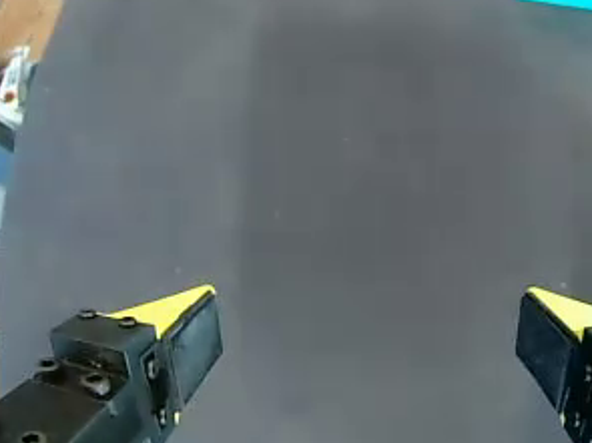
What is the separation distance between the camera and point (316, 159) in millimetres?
423

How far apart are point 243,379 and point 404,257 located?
19.5cm

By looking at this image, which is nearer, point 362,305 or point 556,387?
point 556,387

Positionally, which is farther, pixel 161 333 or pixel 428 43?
pixel 428 43

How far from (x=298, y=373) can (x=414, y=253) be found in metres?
0.161

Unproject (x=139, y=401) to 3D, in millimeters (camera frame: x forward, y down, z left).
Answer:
(75, 37, 32)

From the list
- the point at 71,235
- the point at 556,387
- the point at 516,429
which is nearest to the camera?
the point at 556,387

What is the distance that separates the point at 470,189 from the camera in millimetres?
405

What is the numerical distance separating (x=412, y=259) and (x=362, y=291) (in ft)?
0.188

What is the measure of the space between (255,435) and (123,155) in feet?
1.042

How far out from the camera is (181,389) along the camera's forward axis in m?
0.094

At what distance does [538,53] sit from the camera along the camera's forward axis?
1.413 ft

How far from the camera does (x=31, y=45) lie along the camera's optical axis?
1392 millimetres

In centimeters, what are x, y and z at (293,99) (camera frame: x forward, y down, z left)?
(43.8, -12.9, 0.4)

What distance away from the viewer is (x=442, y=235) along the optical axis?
398 millimetres

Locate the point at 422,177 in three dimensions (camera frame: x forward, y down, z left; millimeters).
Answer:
(411, -43, -127)

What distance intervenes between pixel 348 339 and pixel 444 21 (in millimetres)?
382

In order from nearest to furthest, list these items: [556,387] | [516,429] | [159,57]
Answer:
[556,387] < [516,429] < [159,57]

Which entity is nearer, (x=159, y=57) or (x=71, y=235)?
(x=71, y=235)

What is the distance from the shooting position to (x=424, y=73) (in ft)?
1.423

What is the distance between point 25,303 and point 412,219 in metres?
0.442

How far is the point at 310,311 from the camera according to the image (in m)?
0.393

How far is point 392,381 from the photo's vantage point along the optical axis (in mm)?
374
